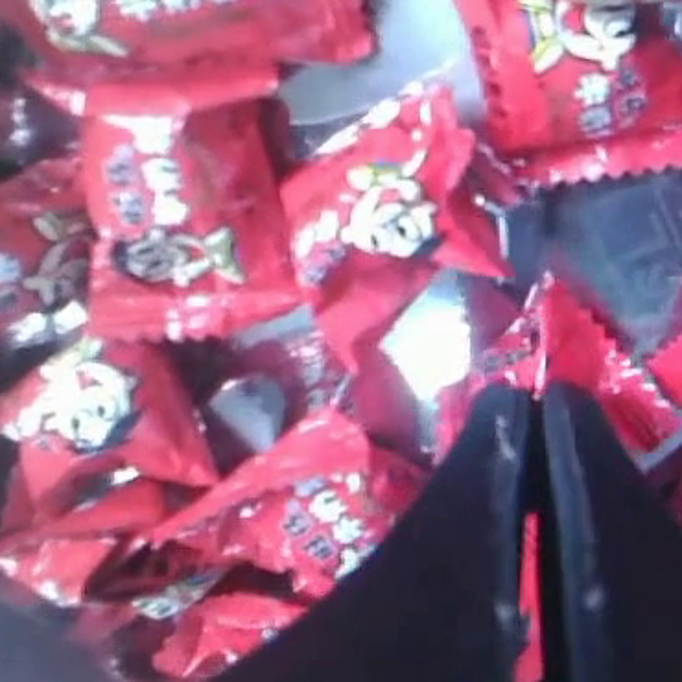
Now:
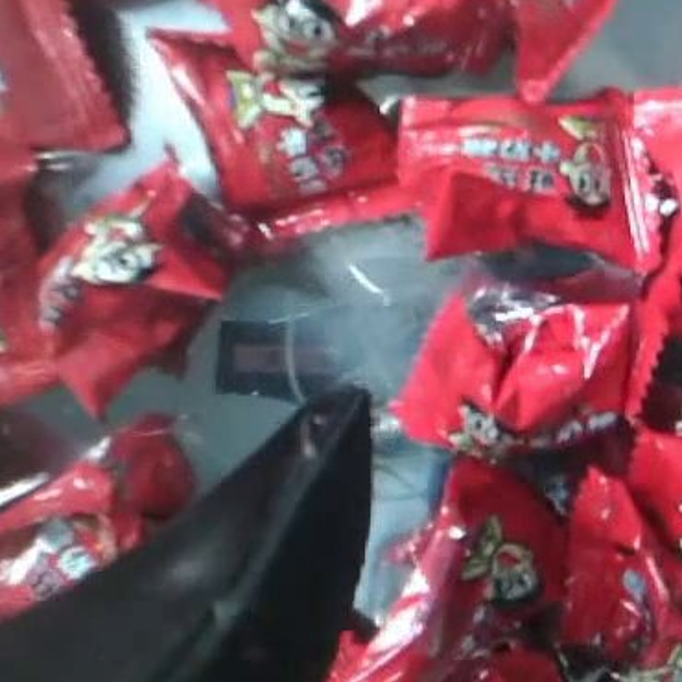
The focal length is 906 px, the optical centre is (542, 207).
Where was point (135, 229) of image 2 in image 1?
[412, 191]
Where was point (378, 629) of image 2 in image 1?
hidden
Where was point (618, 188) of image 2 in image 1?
out of view
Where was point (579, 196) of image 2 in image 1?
out of view
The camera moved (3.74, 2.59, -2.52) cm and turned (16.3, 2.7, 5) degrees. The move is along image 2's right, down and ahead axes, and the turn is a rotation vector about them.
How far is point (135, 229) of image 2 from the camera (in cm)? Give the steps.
Match in image 1: (412, 191)
Lens distortion: small
With the camera's turn undone = (412, 191) rotated by (-16.3, -2.7, -5) degrees = (373, 469)
Disparity in y = 469 − 229 = 240 px
Pixels from centre = 469 − 207 = 262 px
Depth = (focal length × move down − pixels from centre × move ahead) / disparity = (906 × 2.59 − 262 × (-2.52)) / 240 = (2346.54 − (-660.24)) / 240 = 3006.78 / 240 = 12.5 cm
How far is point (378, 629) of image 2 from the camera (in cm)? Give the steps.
Match in image 1: hidden, so can't triangulate
Depth by eye ≈ 13.8 cm
